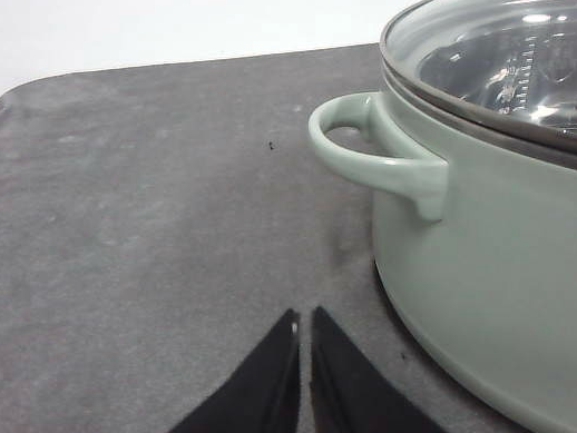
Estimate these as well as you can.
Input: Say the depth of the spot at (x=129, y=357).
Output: ~28.5 centimetres.
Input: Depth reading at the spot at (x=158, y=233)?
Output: ~38.0 centimetres.
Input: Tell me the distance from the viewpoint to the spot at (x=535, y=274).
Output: ~16.1 centimetres.
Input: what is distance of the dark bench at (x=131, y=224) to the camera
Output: ~39.4 centimetres.
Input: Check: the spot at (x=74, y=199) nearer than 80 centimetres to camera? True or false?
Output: True.
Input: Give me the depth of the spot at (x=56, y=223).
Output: ~40.7 centimetres.
